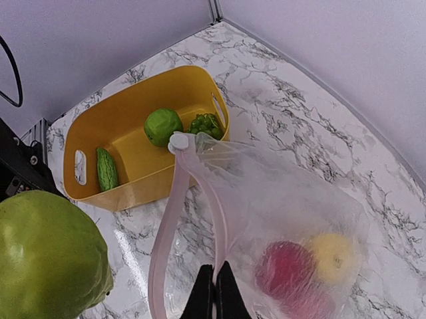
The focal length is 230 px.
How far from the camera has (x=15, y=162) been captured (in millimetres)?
96

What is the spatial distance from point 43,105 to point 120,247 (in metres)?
0.59

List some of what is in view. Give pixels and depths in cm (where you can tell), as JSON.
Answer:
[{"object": "white slider", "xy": [178, 142]}, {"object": "bumpy green gourd", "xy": [107, 169], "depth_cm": 43.6}, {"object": "clear zip-top bag", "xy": [286, 200]}, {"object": "pale pink zipper", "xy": [170, 227]}, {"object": "small round green fruit", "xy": [163, 126], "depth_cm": 41.8}]

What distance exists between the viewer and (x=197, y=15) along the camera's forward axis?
695mm

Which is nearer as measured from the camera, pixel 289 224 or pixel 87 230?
pixel 87 230

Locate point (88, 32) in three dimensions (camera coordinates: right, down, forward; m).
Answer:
(-0.360, -0.379, 0.561)

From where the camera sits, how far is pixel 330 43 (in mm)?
395

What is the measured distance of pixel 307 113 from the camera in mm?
446

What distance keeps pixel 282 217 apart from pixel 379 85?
12.43 inches

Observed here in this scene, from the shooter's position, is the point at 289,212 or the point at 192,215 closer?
the point at 289,212

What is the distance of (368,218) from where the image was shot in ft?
1.05

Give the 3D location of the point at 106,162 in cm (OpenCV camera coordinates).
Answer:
(-21.0, 1.0, 44.8)

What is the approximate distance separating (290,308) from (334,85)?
46.5cm

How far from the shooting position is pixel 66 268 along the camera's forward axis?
69mm

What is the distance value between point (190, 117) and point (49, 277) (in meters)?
0.45

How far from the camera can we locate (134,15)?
1.957 ft

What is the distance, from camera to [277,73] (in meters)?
0.52

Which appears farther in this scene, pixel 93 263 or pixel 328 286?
pixel 328 286
